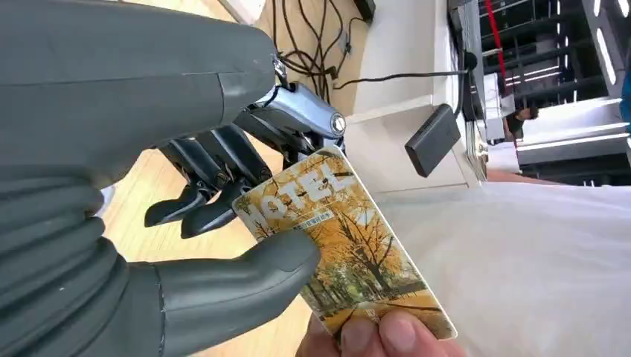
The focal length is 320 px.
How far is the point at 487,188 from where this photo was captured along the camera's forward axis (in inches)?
21.25

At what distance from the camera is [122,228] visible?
12.16 inches

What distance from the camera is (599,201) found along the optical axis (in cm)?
47.7

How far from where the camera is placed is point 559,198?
49.3 cm

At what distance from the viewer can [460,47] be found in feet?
1.482

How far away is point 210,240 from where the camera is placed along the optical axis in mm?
393

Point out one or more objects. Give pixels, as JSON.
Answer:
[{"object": "hotel card", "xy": [338, 245]}]

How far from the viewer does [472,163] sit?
0.485 meters

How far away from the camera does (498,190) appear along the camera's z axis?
1.741ft
